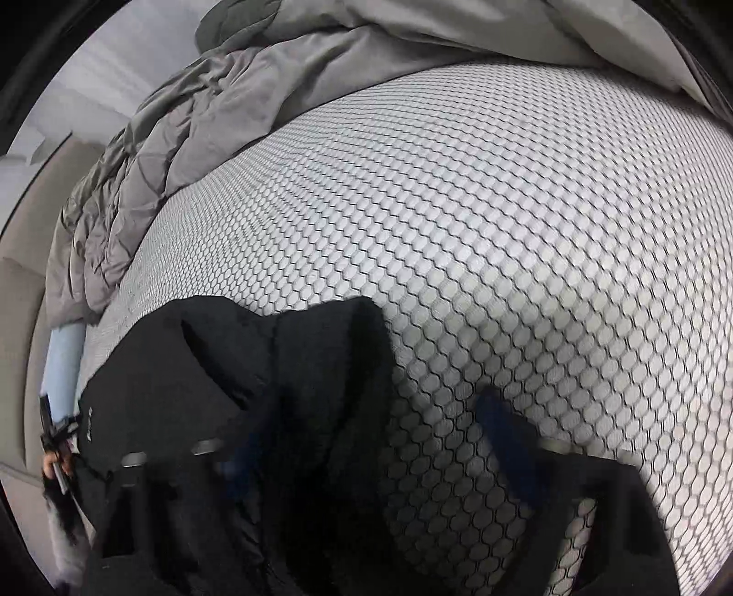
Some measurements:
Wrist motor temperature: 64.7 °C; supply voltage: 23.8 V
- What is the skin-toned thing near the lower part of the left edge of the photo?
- A person's hand
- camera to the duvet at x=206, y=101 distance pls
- Roughly 32.8 cm
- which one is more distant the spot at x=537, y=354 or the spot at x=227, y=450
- The spot at x=537, y=354
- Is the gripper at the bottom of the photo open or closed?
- The gripper is open.
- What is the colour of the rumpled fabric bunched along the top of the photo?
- Grey
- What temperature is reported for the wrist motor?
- The reported wrist motor temperature is 64.7 °C.
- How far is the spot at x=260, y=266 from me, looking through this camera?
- Roughly 20.1 cm
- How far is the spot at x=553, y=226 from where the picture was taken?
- Roughly 12.2 cm
